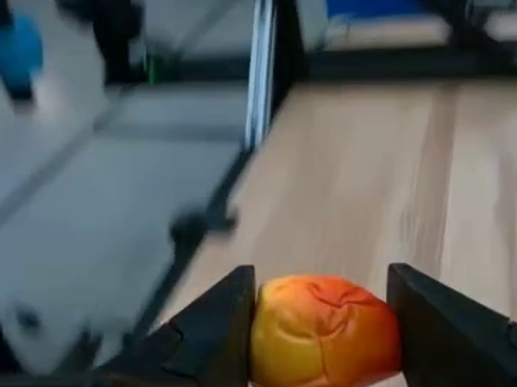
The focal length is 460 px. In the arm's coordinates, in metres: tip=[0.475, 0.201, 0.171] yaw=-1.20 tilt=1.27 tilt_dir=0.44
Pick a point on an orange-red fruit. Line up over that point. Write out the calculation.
Orange-red fruit: pixel (324, 328)
Spot straight below the gripper: below the image
Gap right in the image ~ 0.001 m
Gap up in the image ~ -0.019 m (as if seen from straight overhead; perspective puts the point's pixel above the landing spot)
Image right, in the arm's axes = (cos(yaw), sin(yaw)) = (cos(-1.20), sin(-1.20)) = (0.362, -0.932)
Image up, in the arm's axes = (-sin(yaw), cos(yaw)) = (0.932, 0.362)
Move = gap right * image right + gap up * image up = 0.001 * (0.362, -0.932) + (-0.019) * (0.932, 0.362) = (-0.017, -0.008) m
New position = tip + move = (0.475, 0.201) + (-0.017, -0.008) = (0.458, 0.193) m
Length of the move = sqrt((-0.017)**2 + (-0.008)**2) = 0.019 m
Lined up already (within 0.02 m)? 0.019 < 0.02, so yes
